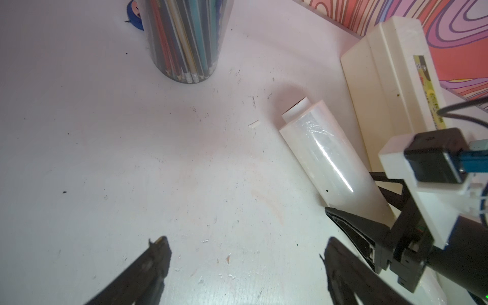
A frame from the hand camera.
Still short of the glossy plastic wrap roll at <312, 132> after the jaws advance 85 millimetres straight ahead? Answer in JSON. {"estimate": true}
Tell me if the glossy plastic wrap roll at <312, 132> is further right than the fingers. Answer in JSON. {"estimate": true}
